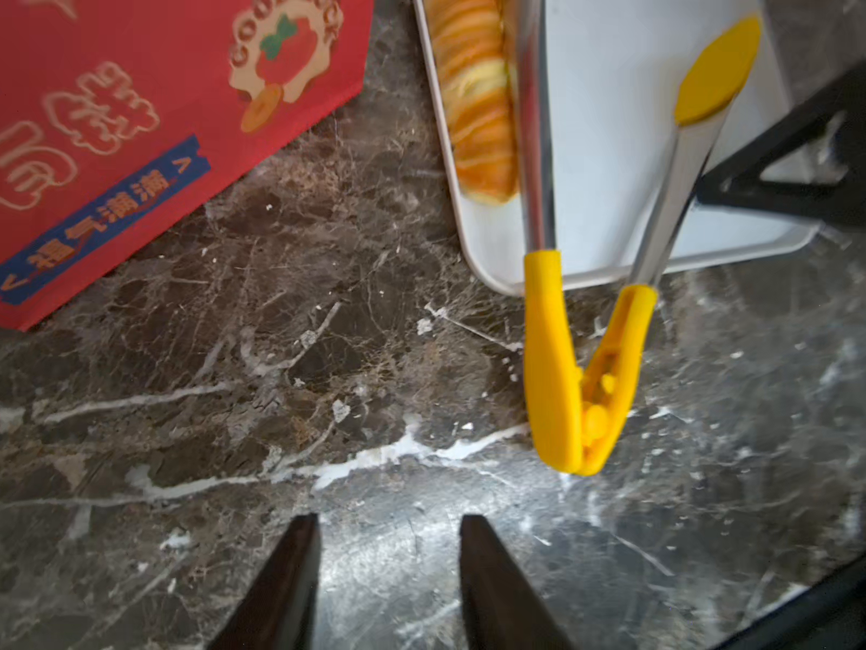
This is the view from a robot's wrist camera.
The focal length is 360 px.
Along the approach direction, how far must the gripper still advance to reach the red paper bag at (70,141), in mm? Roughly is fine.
approximately 65mm

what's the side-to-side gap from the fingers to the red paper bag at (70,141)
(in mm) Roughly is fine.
left by 101mm

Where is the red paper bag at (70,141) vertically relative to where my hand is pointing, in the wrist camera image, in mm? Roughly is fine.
up by 85mm

